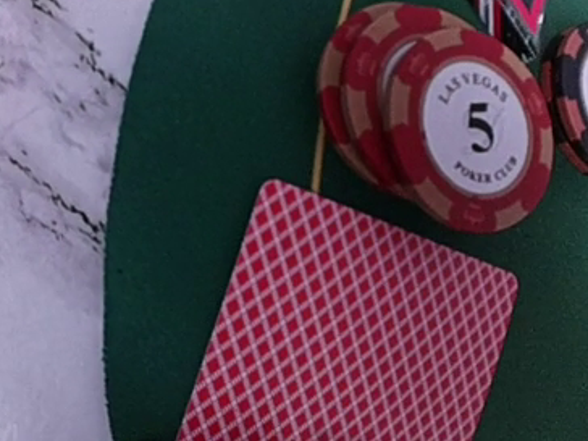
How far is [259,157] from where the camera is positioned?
103 millimetres

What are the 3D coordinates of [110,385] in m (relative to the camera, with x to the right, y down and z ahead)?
(-0.032, 0.030, 0.092)

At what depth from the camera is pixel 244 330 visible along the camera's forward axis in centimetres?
10.0

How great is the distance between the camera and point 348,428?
0.342 feet

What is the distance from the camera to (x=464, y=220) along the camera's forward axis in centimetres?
10.0

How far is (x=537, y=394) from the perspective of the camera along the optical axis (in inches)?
4.71

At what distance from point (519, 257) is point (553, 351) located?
0.025m

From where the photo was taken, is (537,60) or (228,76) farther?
(537,60)

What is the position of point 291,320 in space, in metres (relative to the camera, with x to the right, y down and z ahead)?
(0.000, 0.018, 0.102)

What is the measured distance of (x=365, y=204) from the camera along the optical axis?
0.356ft

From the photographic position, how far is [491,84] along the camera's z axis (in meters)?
0.105

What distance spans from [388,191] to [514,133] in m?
0.028

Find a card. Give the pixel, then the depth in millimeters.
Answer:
(351, 364), 105 millimeters

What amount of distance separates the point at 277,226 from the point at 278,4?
4.5 centimetres

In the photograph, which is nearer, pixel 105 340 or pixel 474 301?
pixel 105 340

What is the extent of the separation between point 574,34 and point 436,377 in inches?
3.33

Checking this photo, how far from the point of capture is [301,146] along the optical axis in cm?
10.6
